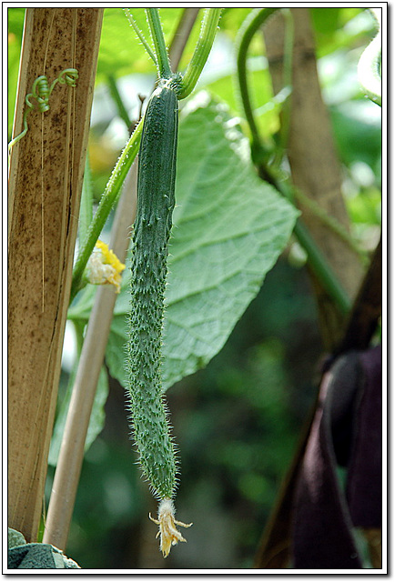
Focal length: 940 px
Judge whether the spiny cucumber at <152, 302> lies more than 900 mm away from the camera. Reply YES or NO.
NO
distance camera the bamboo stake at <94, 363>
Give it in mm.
Around 598 mm
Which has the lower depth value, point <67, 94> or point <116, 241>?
Point <67, 94>
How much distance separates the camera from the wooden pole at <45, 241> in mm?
Around 513 mm
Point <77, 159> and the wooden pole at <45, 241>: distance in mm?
Around 48 mm
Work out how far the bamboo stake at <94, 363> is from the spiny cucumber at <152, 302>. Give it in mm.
Around 143 mm
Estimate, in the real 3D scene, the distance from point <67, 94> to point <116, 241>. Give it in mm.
Around 135 mm
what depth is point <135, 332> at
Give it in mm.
Around 469 mm
